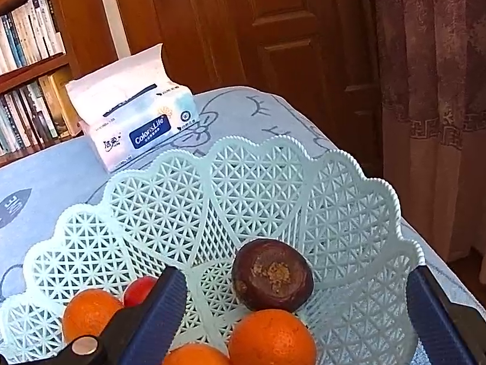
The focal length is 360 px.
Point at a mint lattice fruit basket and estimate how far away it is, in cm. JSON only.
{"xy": [186, 210], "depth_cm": 24.1}
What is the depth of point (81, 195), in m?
0.328
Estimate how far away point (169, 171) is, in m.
0.239
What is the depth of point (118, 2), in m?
0.974
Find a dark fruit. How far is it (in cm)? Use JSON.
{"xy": [272, 275], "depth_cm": 17.7}
